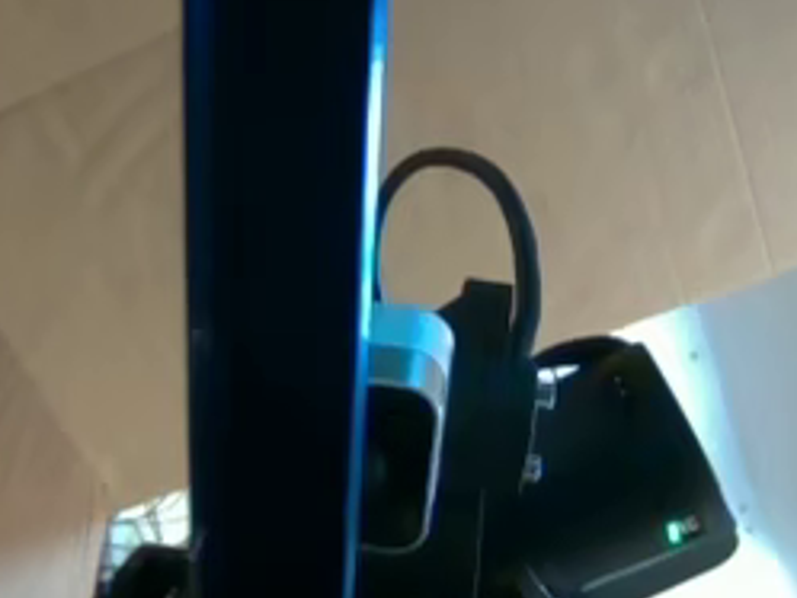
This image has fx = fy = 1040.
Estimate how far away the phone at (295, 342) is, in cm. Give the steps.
Actual span ≈ 1.0 cm
Endpoints: (190, 342), (363, 342)
Span in the image = 363 − 190 = 173 px
Distance = focal length × actual span / span in the image = 1040 × 1.0 / 173 = 6.0 cm
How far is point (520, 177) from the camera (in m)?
0.893
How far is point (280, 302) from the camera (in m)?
0.060
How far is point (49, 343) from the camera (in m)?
1.000
